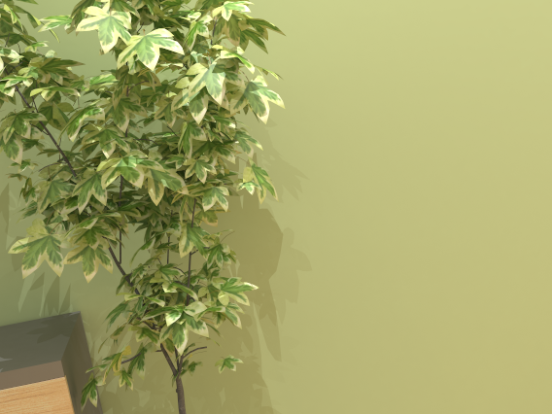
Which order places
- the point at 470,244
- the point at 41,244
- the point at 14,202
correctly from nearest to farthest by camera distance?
the point at 41,244 → the point at 14,202 → the point at 470,244

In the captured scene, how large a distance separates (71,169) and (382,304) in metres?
1.04

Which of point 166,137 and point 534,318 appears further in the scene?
point 534,318

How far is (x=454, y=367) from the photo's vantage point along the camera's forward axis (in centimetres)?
273

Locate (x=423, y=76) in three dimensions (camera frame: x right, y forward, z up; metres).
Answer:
(0.44, 2.58, 0.39)

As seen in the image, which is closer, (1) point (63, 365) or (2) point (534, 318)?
(1) point (63, 365)

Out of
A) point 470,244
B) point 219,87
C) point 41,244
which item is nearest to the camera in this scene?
point 219,87

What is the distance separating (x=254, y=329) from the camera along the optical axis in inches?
103

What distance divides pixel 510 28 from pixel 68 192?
54.8 inches

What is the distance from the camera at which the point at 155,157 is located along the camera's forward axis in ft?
6.80

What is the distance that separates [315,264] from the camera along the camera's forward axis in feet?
8.60

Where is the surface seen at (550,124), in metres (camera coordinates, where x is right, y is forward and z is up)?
(0.86, 2.65, 0.26)

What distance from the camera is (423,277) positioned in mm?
2670

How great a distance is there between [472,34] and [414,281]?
0.77 m

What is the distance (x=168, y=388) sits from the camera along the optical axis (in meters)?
2.62

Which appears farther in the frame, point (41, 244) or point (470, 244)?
point (470, 244)

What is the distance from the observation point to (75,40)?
2.45 metres

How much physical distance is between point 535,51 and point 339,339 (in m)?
1.08

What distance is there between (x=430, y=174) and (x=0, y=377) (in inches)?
53.1

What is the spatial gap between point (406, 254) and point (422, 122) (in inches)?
16.0

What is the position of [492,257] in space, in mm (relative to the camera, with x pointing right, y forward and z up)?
(685, 2689, -158)

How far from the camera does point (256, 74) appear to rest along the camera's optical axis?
8.28ft

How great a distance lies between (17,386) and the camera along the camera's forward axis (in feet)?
6.84
